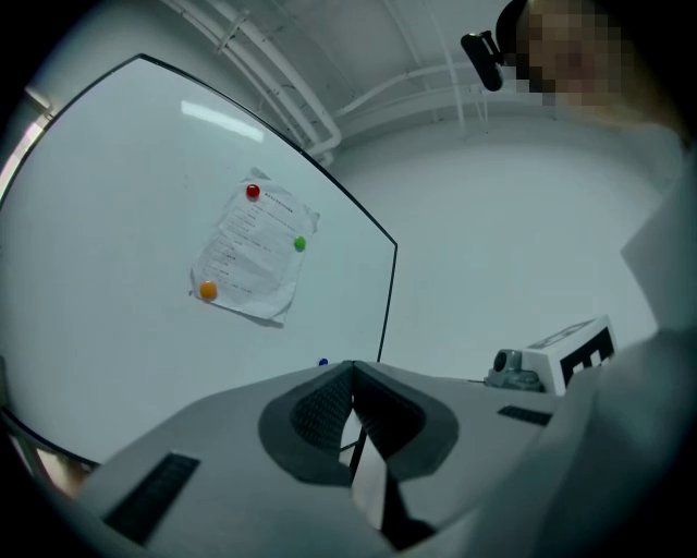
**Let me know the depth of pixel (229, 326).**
26.2 cm, roughly.

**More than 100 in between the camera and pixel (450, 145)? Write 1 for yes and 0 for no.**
0

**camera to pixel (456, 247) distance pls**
Maybe 87.6 cm.

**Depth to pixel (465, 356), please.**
Roughly 68.7 cm from the viewpoint.

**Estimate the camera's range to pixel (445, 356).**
About 73.4 cm.

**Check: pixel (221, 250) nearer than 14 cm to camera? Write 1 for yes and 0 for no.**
0

